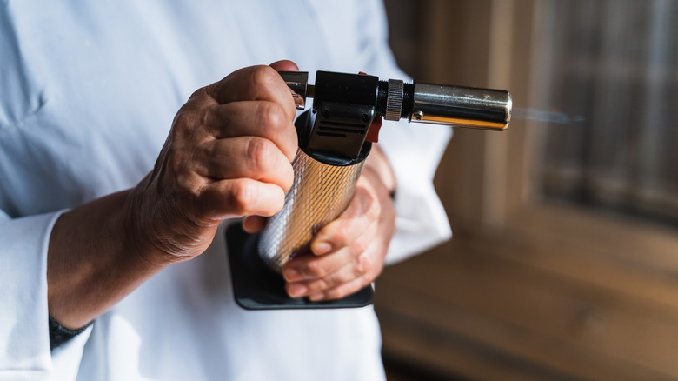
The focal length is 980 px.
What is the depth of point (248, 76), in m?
0.484
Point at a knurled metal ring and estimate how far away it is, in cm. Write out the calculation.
Pixel: (394, 100)
Edge pixels: (392, 119), (395, 79)
Span in the image = √((395 − 392)² + (119 − 79)²) = 40 px
Physical span ≈ 2.1 cm
Depth = focal length × physical span / span in the image = 980 × 2.1 / 40 = 51.5 cm
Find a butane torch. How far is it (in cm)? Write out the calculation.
Pixel: (341, 168)
Edge pixels: (234, 290), (422, 84)
Span in the image = √((422 − 234)² + (290 − 84)²) = 279 px
Physical span ≈ 15.1 cm
Depth = focal length × physical span / span in the image = 980 × 15.1 / 279 = 53.0 cm
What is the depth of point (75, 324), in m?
0.592
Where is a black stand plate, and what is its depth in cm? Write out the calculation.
Pixel: (269, 281)
Edge pixels: (229, 260), (368, 304)
Span in the image = √((368 − 229)² + (304 − 260)²) = 146 px
Physical span ≈ 9.8 cm
Depth = focal length × physical span / span in the image = 980 × 9.8 / 146 = 65.8 cm
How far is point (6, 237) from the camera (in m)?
0.578
